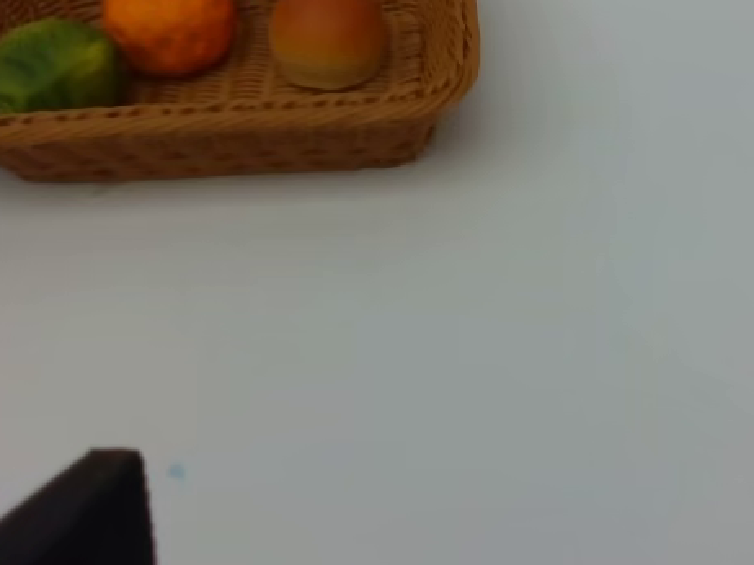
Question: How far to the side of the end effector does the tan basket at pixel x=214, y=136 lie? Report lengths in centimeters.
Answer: Left 12.9 centimeters

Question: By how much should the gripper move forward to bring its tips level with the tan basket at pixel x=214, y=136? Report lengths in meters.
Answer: 0.394 meters

